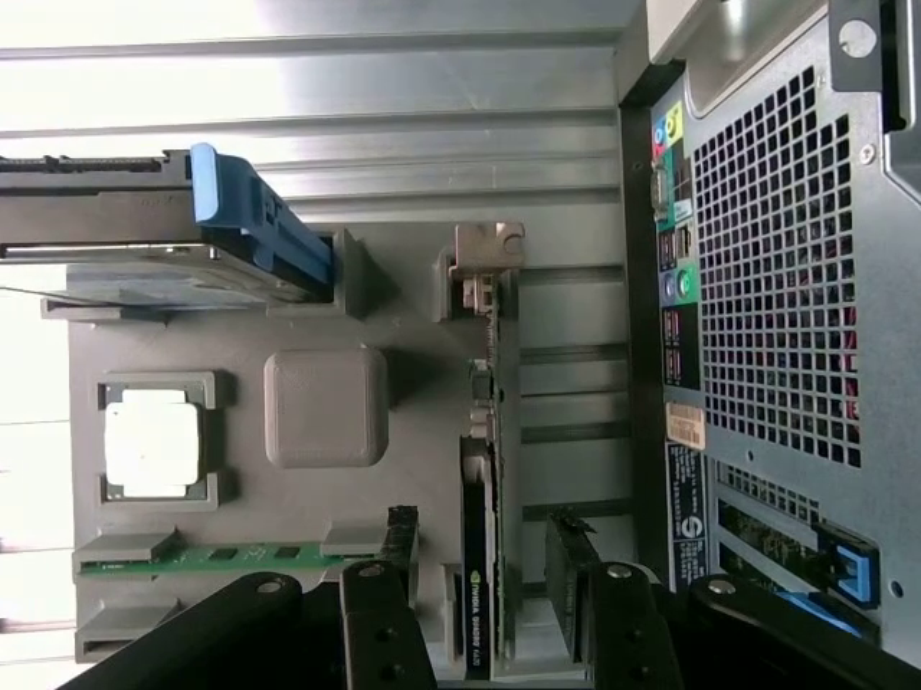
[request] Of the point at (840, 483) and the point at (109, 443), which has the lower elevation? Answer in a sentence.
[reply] Of the point at (840, 483) and the point at (109, 443), the point at (109, 443) is lower.
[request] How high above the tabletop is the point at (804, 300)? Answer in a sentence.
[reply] The point at (804, 300) is 11.9 cm above the tabletop.
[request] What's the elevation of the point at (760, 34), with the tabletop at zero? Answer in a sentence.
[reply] Measured up from the tabletop, the point at (760, 34) is at 10.2 cm.
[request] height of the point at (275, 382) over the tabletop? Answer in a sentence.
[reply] The point at (275, 382) is 14.2 cm above the tabletop.
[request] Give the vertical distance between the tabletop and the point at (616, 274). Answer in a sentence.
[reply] The point at (616, 274) is 0.0 cm above the tabletop.
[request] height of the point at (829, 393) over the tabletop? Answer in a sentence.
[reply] The point at (829, 393) is 13.0 cm above the tabletop.
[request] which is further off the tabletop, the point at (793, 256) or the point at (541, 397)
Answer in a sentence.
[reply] The one that's higher is the point at (793, 256).
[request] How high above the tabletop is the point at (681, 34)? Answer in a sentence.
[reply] Measured up from the tabletop, the point at (681, 34) is at 7.7 cm.
